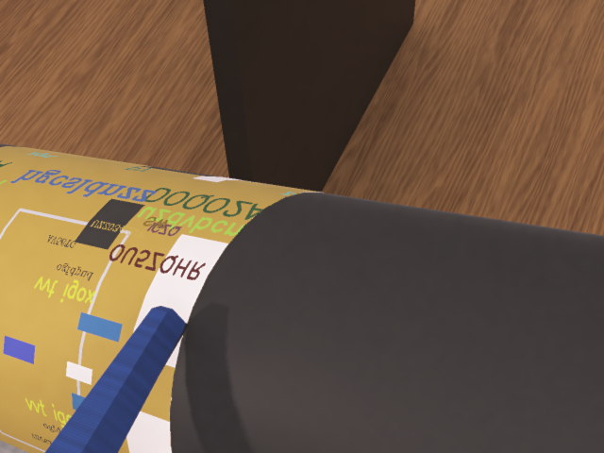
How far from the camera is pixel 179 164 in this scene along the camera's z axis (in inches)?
71.15

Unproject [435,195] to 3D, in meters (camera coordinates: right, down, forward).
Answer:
(0.246, -0.056, 1.750)

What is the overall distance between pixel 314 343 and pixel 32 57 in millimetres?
1919

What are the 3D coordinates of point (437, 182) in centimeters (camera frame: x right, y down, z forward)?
(25.2, -8.2, 176.7)

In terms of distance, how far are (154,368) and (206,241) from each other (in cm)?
3.4

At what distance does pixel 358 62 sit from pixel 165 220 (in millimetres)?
1503

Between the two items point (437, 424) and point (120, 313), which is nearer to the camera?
point (437, 424)

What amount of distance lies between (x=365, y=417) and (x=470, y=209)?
158.5 centimetres

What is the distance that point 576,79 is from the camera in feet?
6.242

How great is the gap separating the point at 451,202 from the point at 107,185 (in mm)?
1529

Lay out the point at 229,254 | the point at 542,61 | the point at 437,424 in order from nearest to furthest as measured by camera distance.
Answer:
the point at 437,424, the point at 229,254, the point at 542,61

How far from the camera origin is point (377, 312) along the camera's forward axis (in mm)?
181

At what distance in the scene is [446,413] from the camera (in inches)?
6.50

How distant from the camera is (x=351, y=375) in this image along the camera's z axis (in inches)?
6.99

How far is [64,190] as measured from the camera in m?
0.249

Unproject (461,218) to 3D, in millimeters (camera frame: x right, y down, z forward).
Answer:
(34, -2, 203)

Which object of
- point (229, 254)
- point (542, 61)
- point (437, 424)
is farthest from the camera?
point (542, 61)

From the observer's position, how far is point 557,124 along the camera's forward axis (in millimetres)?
1839

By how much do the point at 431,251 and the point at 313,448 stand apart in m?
0.045

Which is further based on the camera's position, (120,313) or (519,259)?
(120,313)

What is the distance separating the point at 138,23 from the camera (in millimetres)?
2028

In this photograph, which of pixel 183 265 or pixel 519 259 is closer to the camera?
pixel 519 259

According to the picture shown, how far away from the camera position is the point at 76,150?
1.834m
